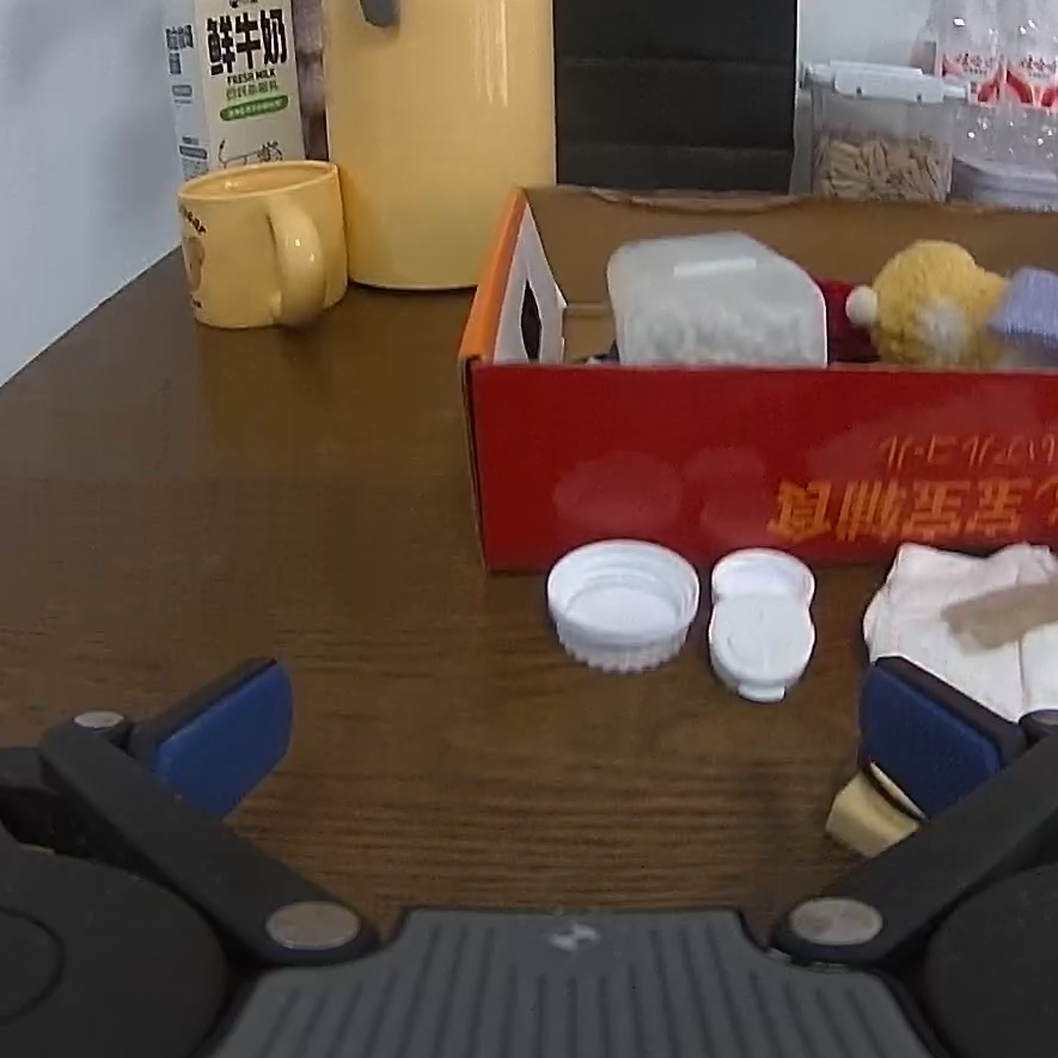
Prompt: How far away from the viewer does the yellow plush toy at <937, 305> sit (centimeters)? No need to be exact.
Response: 32 cm

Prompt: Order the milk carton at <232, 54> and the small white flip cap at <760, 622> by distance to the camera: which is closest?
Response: the small white flip cap

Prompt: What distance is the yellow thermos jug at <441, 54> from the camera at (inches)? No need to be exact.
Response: 18 in

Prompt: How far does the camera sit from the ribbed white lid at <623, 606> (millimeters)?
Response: 236 mm

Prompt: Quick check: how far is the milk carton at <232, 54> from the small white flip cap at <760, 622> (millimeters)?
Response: 496 mm

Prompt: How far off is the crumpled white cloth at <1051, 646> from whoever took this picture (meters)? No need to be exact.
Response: 0.22 m

